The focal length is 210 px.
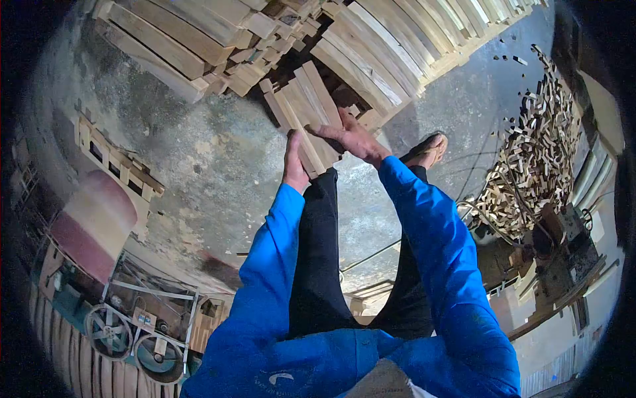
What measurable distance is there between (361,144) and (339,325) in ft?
1.615

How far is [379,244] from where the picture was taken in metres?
1.295

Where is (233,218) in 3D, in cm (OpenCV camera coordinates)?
(-54.2, 11.5, 121.4)

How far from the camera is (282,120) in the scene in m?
0.410

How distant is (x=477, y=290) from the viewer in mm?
204

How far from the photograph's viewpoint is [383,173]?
1.257 ft

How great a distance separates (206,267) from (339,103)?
209.0cm

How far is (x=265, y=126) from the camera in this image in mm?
773

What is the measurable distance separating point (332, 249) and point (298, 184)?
0.252m

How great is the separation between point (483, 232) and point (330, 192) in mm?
1207

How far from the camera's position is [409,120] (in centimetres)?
71.8

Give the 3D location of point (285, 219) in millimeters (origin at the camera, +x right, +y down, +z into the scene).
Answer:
(-72, 40, 435)

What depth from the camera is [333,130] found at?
39.0 centimetres

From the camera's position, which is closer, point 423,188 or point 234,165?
point 423,188

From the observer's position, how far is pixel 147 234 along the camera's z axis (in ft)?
4.746

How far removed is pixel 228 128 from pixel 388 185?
2.311 feet

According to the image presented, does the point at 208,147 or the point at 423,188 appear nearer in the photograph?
the point at 423,188

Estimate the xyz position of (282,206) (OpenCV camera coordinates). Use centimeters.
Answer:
(-8.1, 1.3, 44.4)

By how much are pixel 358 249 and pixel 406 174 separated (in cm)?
109.9

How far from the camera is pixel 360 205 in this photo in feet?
3.524
